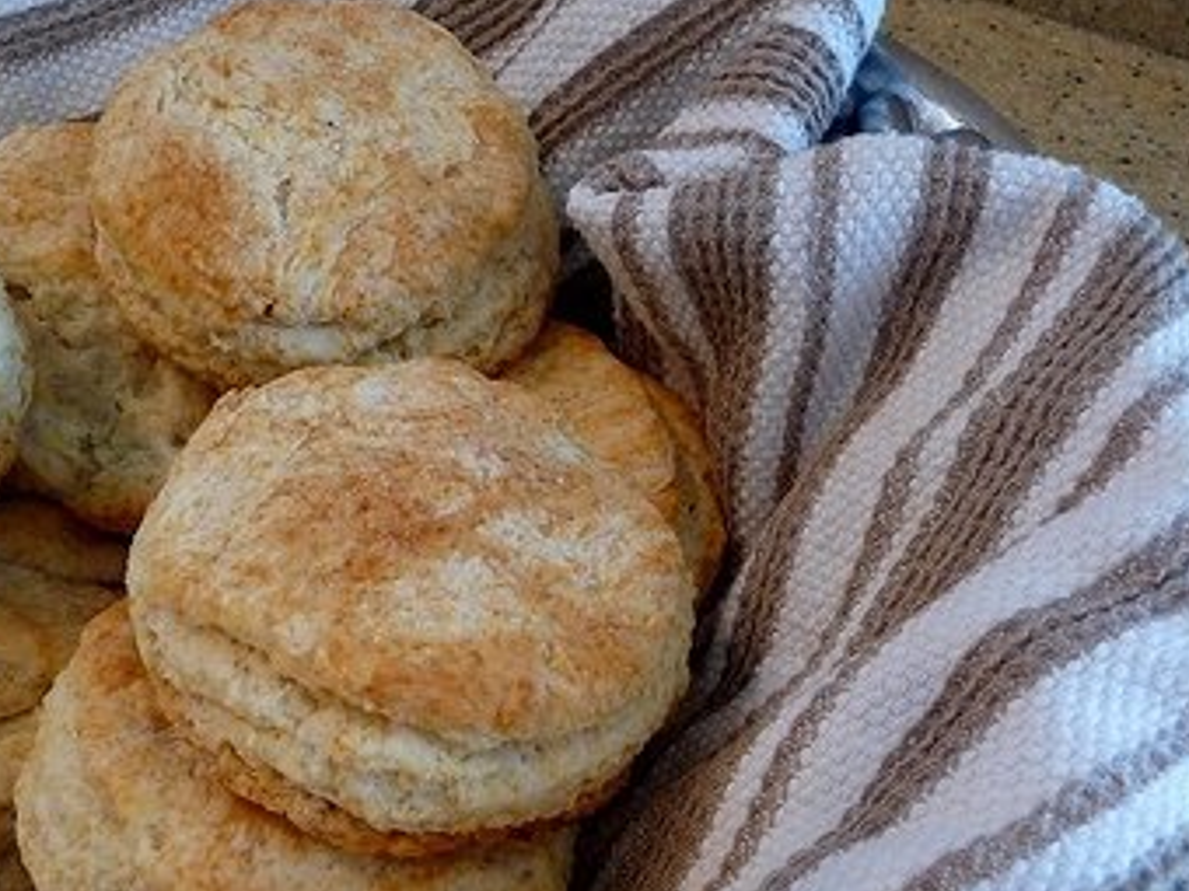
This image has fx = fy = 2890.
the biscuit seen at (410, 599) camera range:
34.7 cm
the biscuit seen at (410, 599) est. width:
6.8 cm
